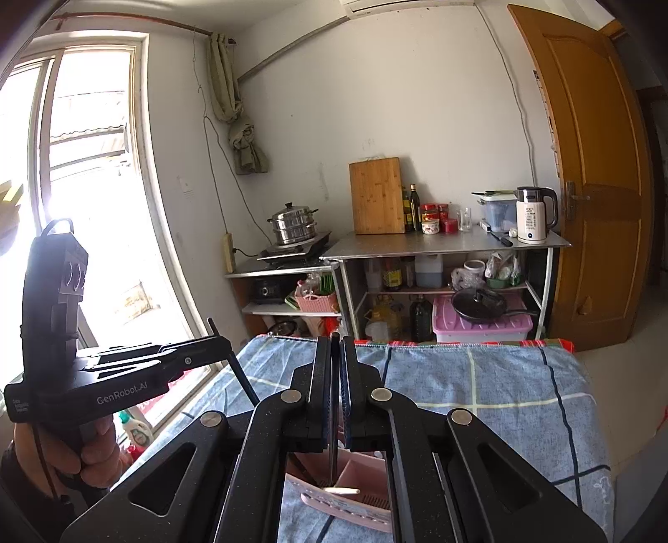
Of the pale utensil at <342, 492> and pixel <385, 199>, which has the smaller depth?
pale utensil at <342, 492>
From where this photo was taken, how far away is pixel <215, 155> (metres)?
1.32
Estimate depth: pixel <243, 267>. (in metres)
1.48
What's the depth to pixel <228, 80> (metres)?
1.18
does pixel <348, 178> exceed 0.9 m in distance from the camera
yes
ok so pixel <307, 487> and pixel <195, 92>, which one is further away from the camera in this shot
pixel <195, 92>
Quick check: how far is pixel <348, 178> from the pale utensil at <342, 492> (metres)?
1.53
